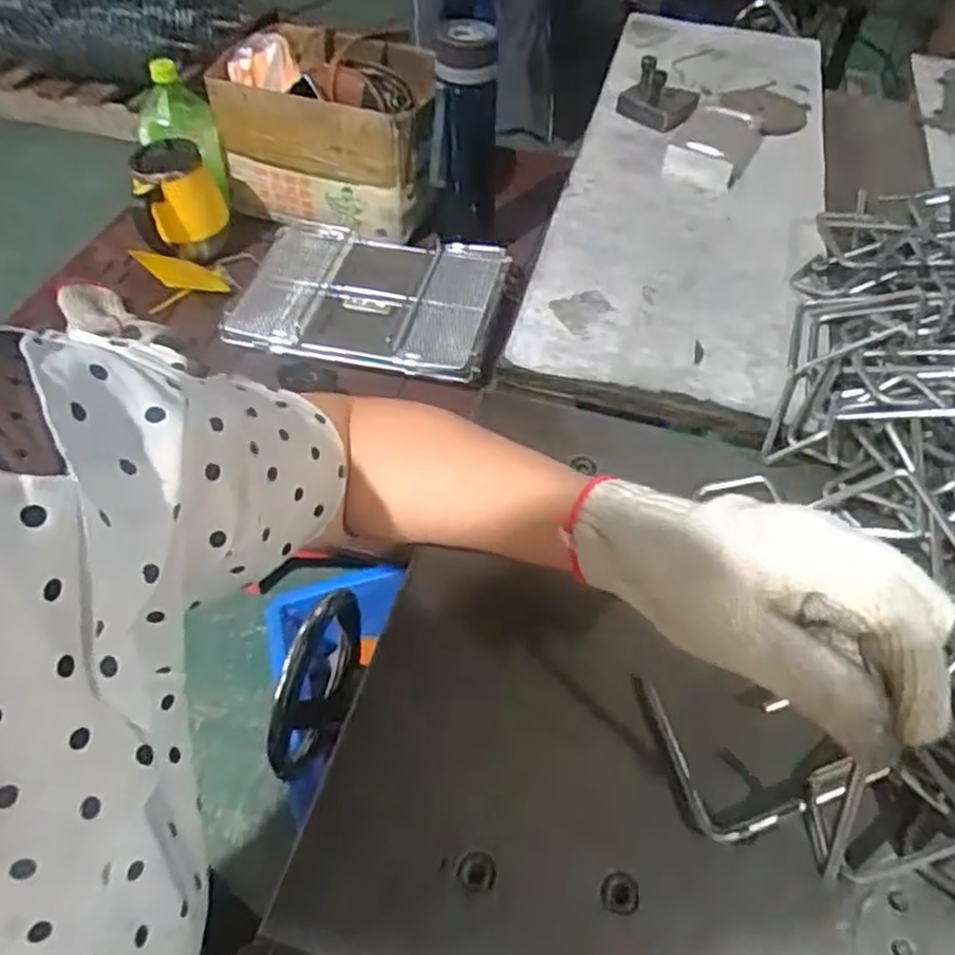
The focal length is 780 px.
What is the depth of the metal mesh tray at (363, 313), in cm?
97.7
